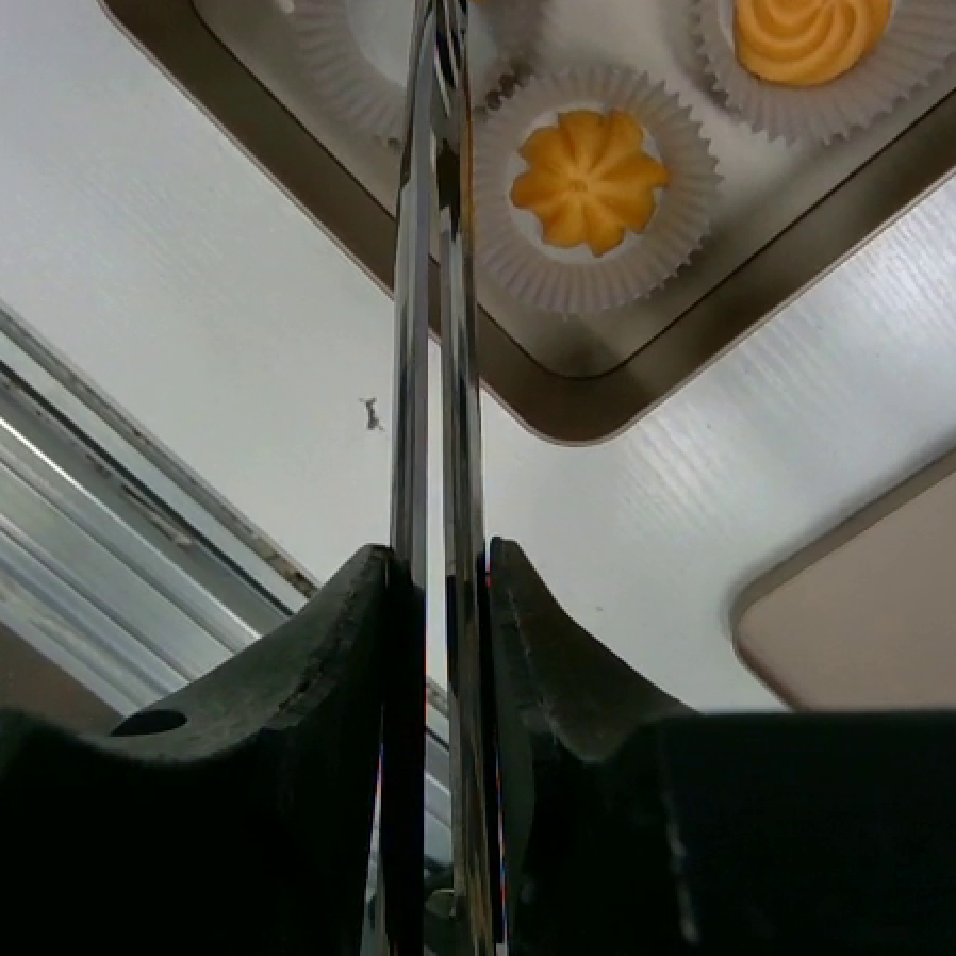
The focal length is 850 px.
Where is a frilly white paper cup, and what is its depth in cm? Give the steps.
Location: (558, 279)
Edge pixels: (597, 67), (597, 309)
Apparent span = 309 - 67 = 242 px
Physical span ~ 6.8 cm
Distance from the camera = focal length * physical span / apparent span = 850 * 6.8 / 242 = 23.9 cm
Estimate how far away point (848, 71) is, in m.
0.23
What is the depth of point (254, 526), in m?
0.34
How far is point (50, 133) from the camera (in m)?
0.28
